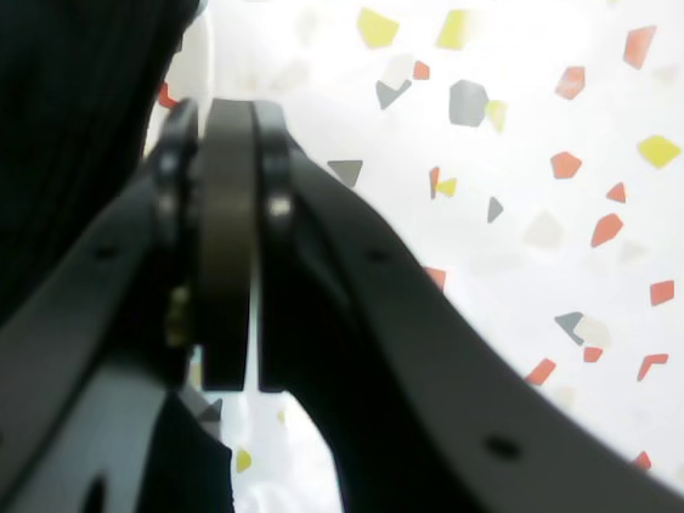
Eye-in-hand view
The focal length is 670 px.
Pixel [197, 39] lies at roughly 18.8 centimeters from the camera.
The distance from the camera to pixel [199, 512] is 19.2 centimeters.
Pixel [307, 13] sits 19.4 centimeters from the camera.
